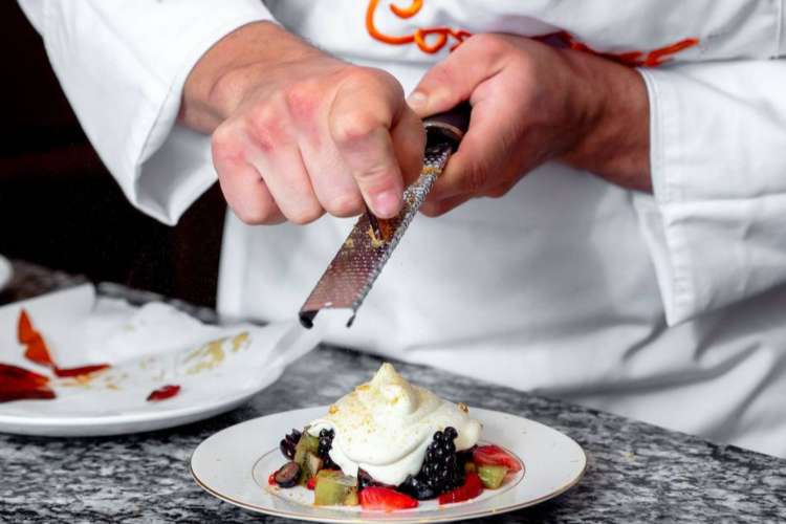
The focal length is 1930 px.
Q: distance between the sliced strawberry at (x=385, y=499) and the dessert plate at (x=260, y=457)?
My estimate is 4.3 inches.
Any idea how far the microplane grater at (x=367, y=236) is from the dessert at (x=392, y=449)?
Roughly 4.8 inches in a straight line.
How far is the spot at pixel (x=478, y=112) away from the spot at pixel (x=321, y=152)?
Somewhere around 8.8 inches.
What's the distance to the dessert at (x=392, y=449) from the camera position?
It's roughly 42.9 inches from the lens.
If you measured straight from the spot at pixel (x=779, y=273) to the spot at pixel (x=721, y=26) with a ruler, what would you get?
7.4 inches or so.
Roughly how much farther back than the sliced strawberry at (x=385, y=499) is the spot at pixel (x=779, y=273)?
13.7 inches farther.
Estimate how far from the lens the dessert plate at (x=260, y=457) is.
45.2 inches or so.
